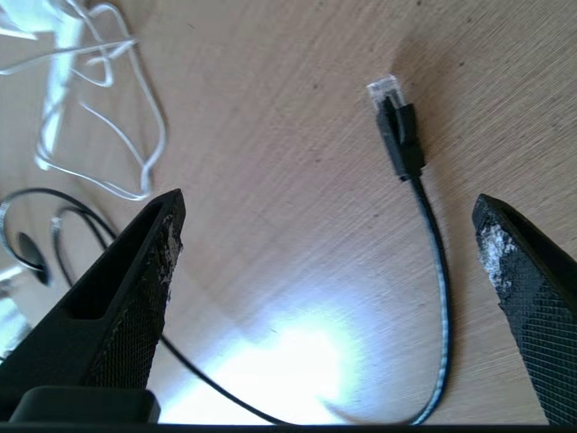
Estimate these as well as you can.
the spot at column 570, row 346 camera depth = 73 mm
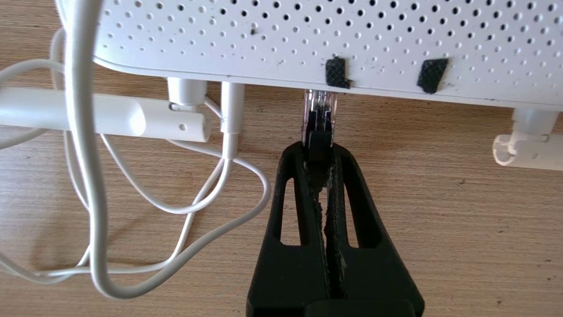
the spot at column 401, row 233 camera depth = 175 mm
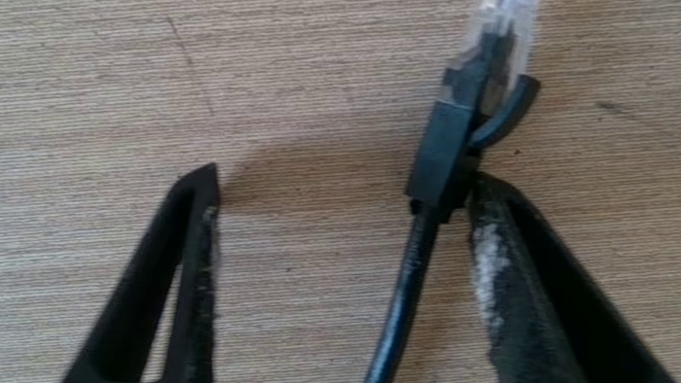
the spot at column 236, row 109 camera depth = 133 mm
